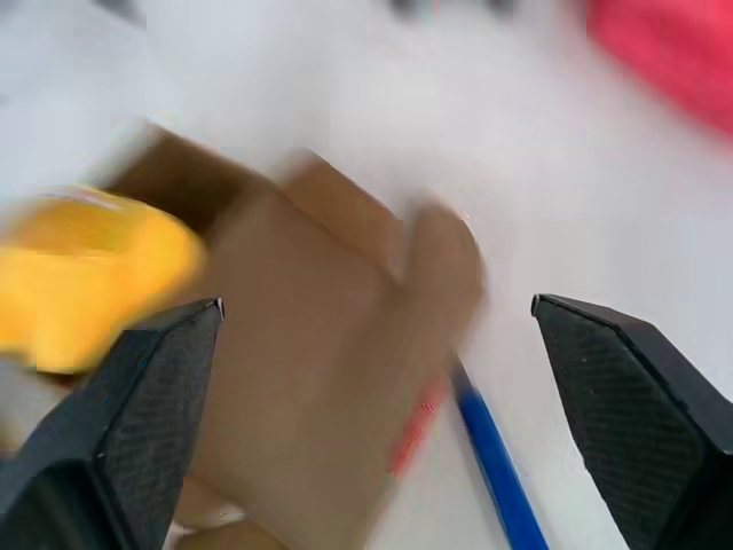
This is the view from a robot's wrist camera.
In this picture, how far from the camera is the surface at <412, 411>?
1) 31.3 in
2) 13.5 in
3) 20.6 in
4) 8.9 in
4)
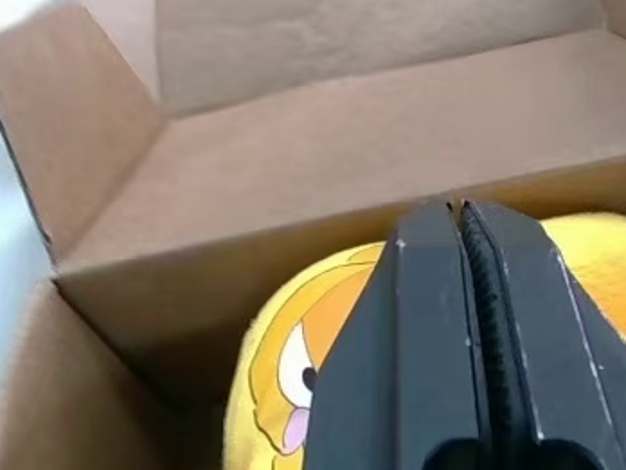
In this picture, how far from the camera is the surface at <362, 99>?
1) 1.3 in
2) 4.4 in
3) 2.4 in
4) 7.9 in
4)
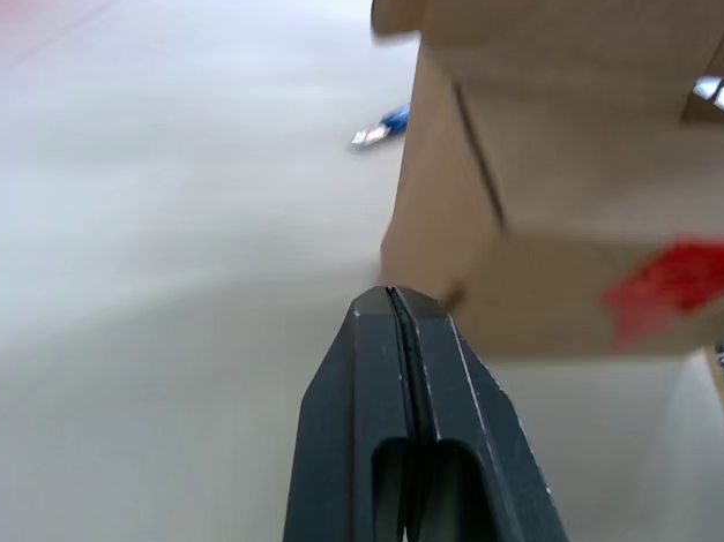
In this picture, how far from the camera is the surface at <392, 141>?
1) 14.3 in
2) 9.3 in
2)
